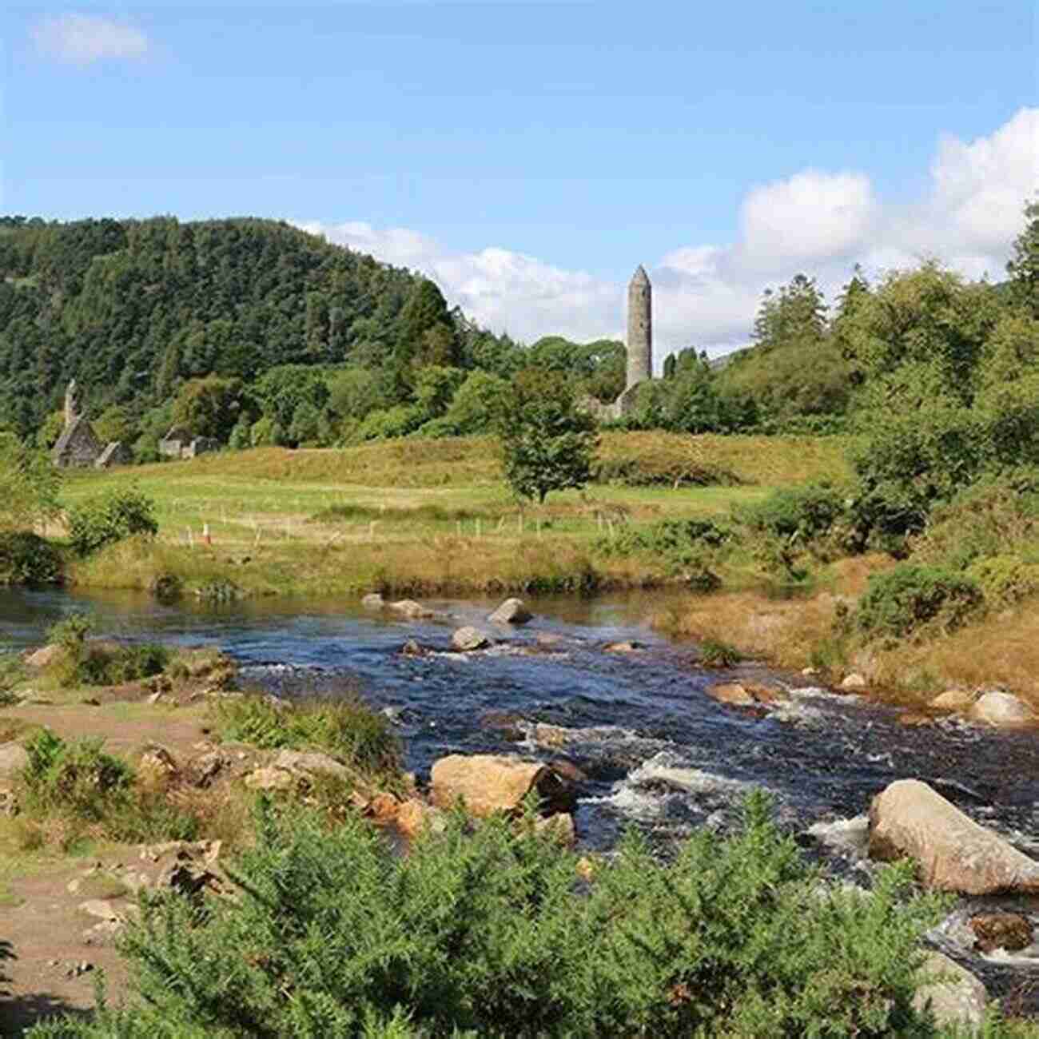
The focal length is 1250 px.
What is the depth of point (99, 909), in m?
12.01
